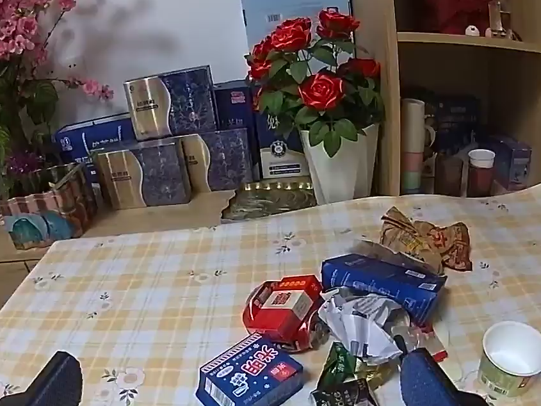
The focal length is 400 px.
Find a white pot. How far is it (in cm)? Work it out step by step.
Pixel: (342, 171)
Edges: (309, 167), (374, 162)
Span in pixels = √((374 − 309)² + (167 − 162)²) = 65 px
Real span ≈ 13.9 cm
Distance from the camera = focal length × real span ÷ span in pixels = 400 × 13.9 ÷ 65 = 85.5 cm
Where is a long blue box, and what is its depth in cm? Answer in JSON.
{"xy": [381, 285], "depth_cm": 43.8}
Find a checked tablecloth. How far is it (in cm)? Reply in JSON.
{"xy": [138, 301], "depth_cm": 61.0}
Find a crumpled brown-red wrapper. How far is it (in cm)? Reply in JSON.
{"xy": [429, 240], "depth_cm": 55.3}
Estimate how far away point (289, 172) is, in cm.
104.9
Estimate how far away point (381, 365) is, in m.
0.40
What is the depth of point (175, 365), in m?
0.48
